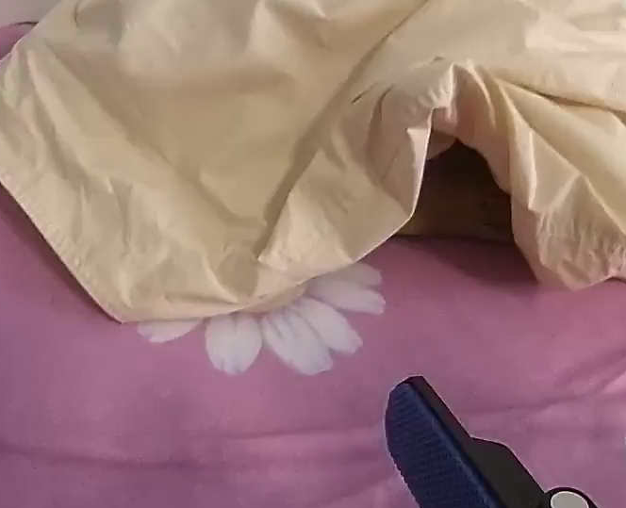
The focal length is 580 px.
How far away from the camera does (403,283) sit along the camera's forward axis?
30.0 cm

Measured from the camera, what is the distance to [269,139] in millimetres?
277

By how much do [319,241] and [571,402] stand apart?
148mm

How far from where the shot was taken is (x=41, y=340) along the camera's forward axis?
22.6cm

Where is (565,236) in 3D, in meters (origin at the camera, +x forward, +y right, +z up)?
(0.265, 0.124, 0.007)

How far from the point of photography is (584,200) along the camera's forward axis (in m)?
0.257

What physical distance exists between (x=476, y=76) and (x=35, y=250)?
22.2 centimetres

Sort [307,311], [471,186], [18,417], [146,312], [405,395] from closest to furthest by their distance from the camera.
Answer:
1. [405,395]
2. [18,417]
3. [146,312]
4. [307,311]
5. [471,186]

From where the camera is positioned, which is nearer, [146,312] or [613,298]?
[146,312]

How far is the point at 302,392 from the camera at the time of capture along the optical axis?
237 millimetres

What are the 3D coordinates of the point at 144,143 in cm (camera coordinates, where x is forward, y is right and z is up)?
(26.4, -7.9, 5.3)

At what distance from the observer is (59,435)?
0.196 m

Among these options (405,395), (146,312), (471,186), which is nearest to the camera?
(405,395)

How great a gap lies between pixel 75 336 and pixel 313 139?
0.144 m

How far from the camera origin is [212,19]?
0.866 ft

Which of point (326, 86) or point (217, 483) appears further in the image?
point (326, 86)

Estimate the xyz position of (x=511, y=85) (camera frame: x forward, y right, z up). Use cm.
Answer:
(25.7, 9.8, 7.6)

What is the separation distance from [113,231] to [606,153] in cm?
24.3

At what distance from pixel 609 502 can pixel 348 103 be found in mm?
221

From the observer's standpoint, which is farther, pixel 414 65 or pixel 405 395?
pixel 414 65

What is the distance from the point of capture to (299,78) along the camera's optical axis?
281mm

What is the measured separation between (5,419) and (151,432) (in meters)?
0.057

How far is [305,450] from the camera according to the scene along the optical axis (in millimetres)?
217
